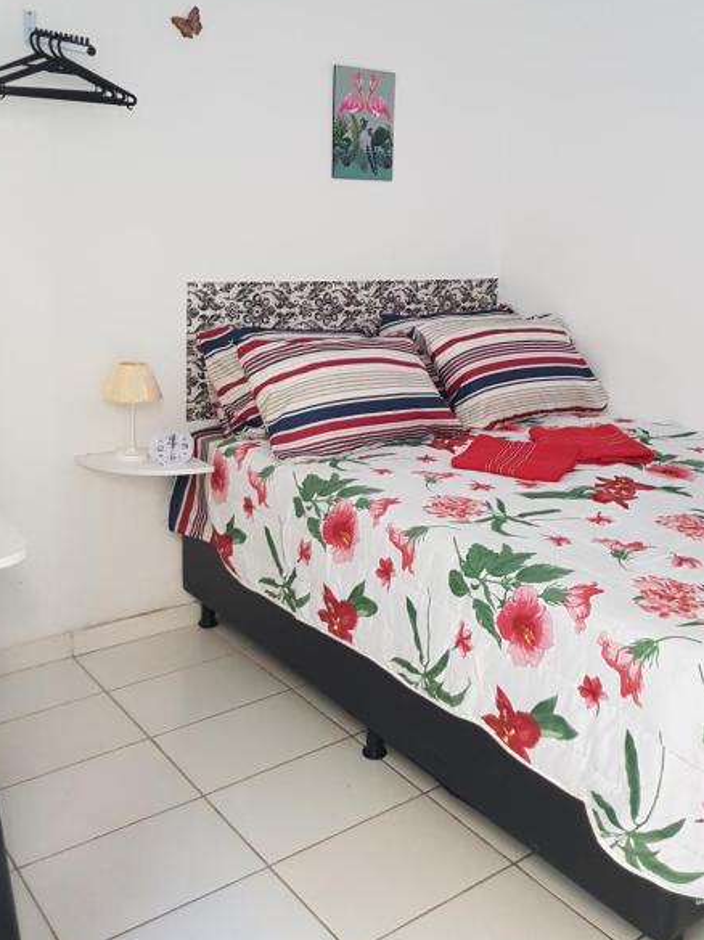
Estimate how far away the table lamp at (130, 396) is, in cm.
283.4
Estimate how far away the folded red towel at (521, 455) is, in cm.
263.3
